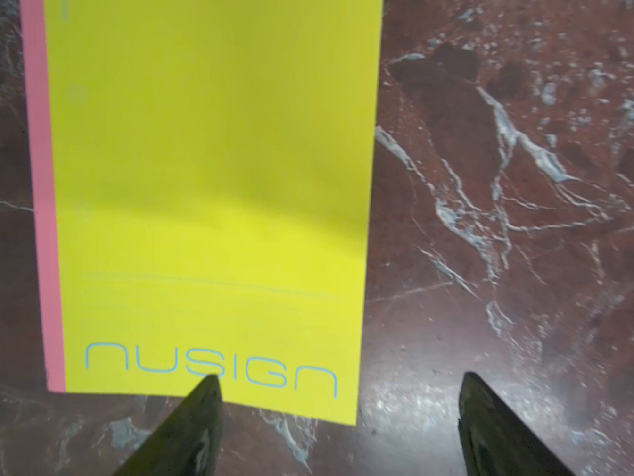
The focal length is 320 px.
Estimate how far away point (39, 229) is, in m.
0.149
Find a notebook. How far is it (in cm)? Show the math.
Pixel: (206, 145)
Endpoints: (32, 174), (370, 174)
Apparent size = 370 − 32 = 338 px
Physical size ≈ 15.6 cm
Depth = focal length × physical size ÷ apparent size = 320 × 15.6 ÷ 338 = 14.8 cm
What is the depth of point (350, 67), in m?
0.139
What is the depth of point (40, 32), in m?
0.138
